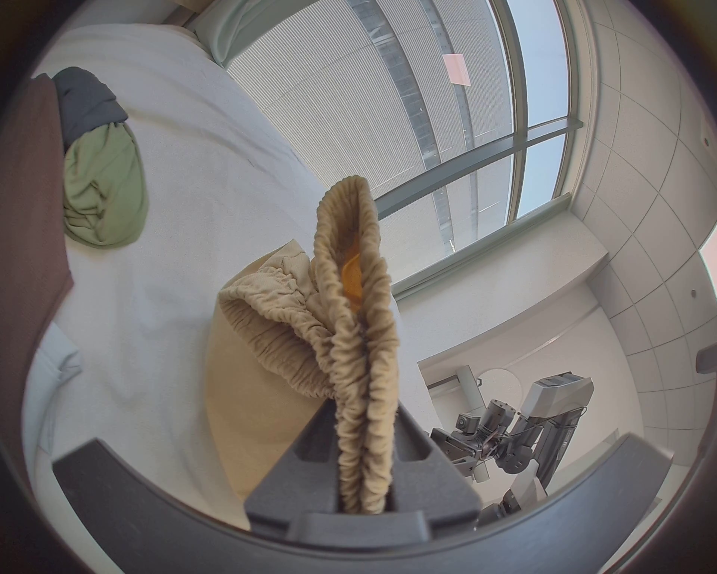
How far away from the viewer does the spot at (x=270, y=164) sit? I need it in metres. roughly 0.48 m
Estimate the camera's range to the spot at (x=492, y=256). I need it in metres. roughly 1.86 m
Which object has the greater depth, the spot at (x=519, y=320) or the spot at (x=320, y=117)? the spot at (x=519, y=320)
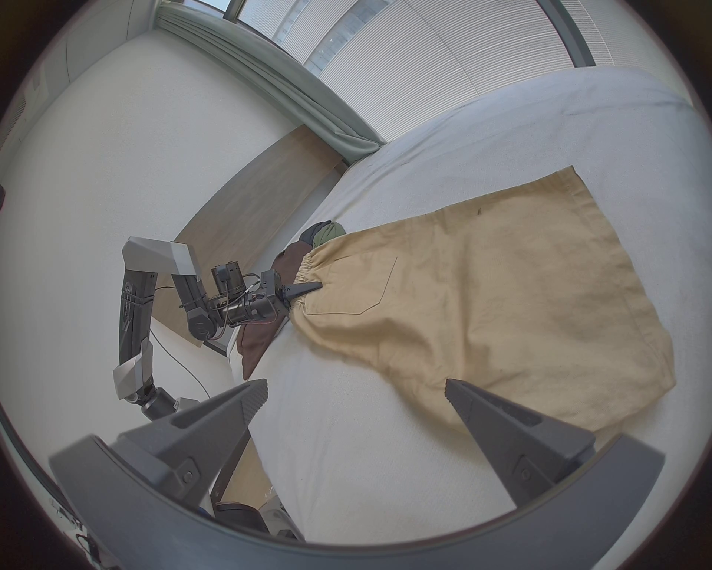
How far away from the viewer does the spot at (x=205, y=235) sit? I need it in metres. roughly 0.78 m
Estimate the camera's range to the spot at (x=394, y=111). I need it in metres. roughly 0.91 m
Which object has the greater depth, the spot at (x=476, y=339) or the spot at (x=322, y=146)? the spot at (x=322, y=146)
